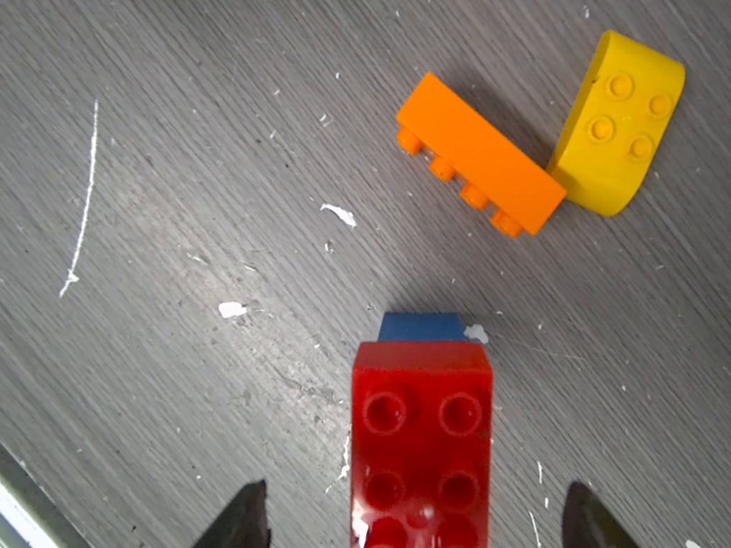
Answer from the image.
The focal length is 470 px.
Are my fingertips within 16 cm of the orange brick at pixel (476, 152)?
Answer:
yes
left or right to line up w/ the loose yellow rounded brick at pixel (616, 125)?
Answer:
right
Determine the vertical component, in the gripper camera image, of the loose yellow rounded brick at pixel (616, 125)'s offset from the gripper's pointing line. [centimetres] Positive means down.
Answer:
-4.4
